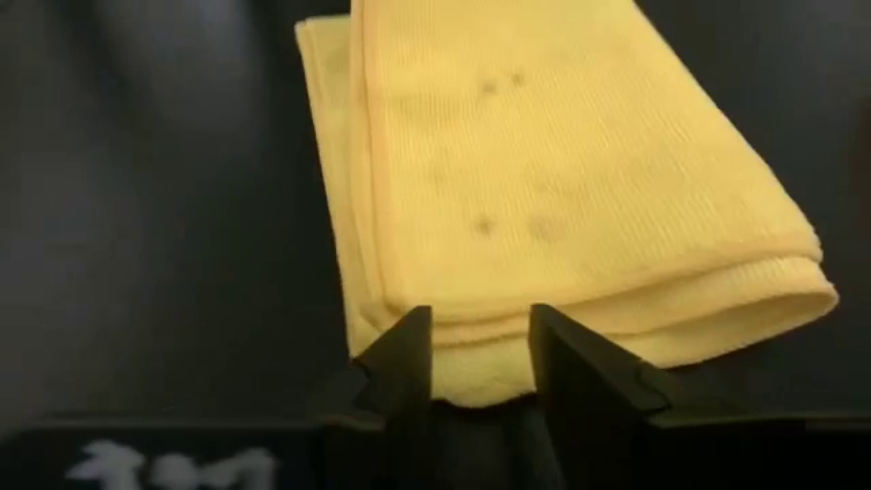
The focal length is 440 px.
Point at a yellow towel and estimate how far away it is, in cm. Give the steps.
Pixel: (546, 176)
Edge pixels: (332, 218), (749, 147)
Apparent size = √((749 − 332)² + (218 − 147)²) = 423 px
Real size ≈ 14.3 cm
Distance from the camera = focal length × real size ÷ apparent size = 440 × 14.3 ÷ 423 = 14.9 cm
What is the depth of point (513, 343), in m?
0.129
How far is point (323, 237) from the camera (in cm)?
17.0
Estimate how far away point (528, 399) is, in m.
0.135
